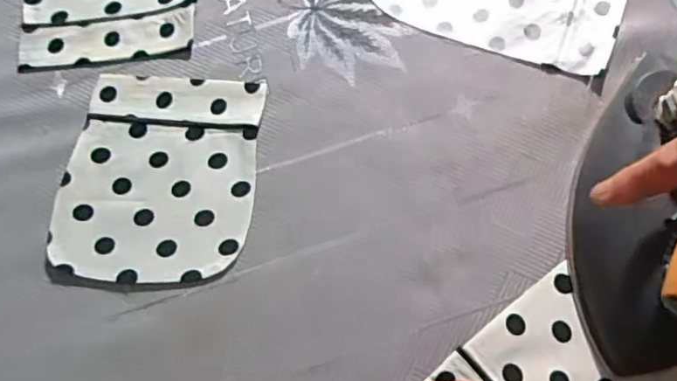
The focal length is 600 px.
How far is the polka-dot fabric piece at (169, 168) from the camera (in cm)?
37.5
